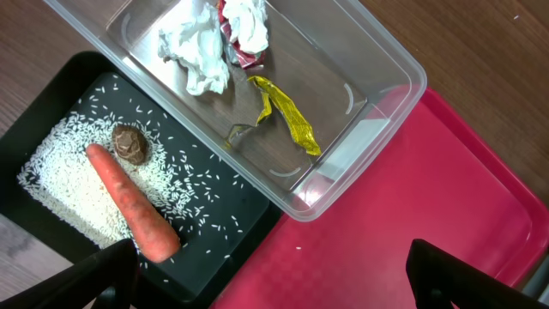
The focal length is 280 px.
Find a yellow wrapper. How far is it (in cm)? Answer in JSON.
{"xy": [273, 95], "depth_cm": 29.7}
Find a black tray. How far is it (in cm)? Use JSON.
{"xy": [191, 291], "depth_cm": 33.3}
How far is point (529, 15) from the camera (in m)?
0.382
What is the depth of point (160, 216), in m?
0.310
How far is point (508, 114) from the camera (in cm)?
38.1
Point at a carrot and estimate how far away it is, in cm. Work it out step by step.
Position in the image: (157, 239)
Endpoints: (93, 144), (168, 257)
Apparent size = √((168 − 93)² + (257 − 144)²) = 136 px
Actual size ≈ 14.8 cm
Distance from the camera = focal length × actual size / apparent size = 280 × 14.8 / 136 = 30.5 cm
